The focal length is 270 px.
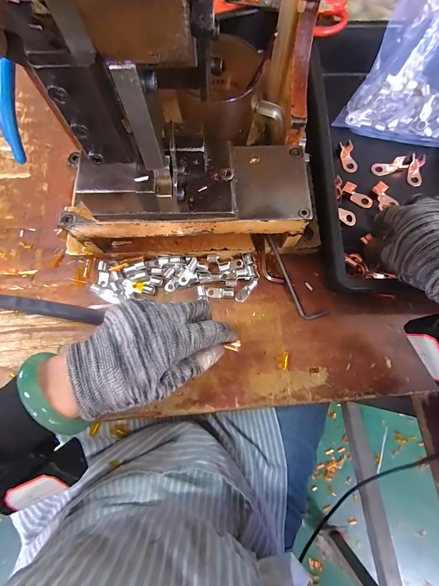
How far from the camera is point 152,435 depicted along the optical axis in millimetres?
391

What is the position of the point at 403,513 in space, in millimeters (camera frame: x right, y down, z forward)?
(594, 709, 857)

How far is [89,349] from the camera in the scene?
200 millimetres

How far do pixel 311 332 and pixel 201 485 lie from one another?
239 millimetres

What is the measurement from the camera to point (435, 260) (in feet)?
0.72

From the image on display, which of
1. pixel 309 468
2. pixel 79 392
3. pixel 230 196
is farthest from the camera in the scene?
pixel 309 468

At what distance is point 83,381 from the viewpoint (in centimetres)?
18.5

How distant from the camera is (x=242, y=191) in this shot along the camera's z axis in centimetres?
25.8

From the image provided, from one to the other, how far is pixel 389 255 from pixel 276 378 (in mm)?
171

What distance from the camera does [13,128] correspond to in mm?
244

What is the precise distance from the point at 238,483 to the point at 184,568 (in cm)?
16.1

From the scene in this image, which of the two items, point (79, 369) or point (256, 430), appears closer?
point (79, 369)

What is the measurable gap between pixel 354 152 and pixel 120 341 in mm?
384

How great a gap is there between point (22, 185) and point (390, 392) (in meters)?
0.53

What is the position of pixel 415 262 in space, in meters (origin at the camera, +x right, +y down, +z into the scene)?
(0.171, -0.026, 0.231)

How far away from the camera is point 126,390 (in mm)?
185

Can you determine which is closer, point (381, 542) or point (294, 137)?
point (294, 137)

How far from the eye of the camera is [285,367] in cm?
29.6

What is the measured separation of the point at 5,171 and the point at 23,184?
3.5 centimetres

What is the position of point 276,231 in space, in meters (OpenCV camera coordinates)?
(0.059, -0.063, 0.273)

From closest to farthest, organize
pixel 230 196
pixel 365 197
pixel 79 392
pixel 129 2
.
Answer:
pixel 129 2 < pixel 79 392 < pixel 230 196 < pixel 365 197

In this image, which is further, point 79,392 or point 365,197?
point 365,197

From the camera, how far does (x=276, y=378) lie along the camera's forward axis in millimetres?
294
